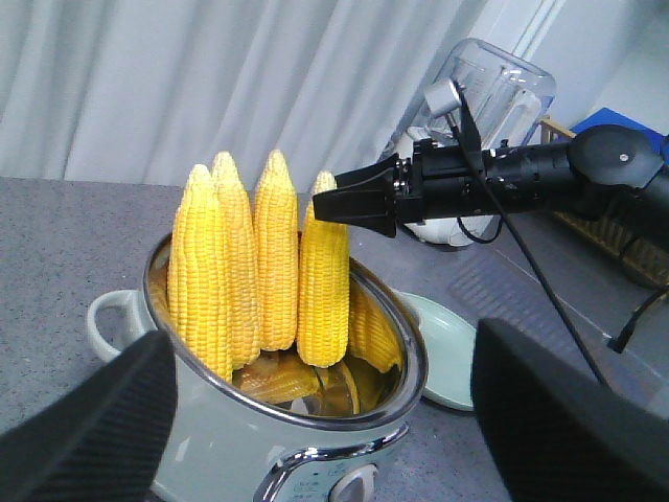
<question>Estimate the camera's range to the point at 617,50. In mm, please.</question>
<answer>1352 mm or so.</answer>
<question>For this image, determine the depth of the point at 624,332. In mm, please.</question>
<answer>Estimated at 1042 mm.</answer>
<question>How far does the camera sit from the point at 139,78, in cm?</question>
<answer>64.8 cm or so.</answer>
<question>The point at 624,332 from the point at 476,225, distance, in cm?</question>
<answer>Best guess: 37.5 cm.</answer>
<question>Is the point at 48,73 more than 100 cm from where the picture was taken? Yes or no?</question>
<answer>no</answer>
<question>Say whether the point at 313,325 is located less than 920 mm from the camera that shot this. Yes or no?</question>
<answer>yes</answer>
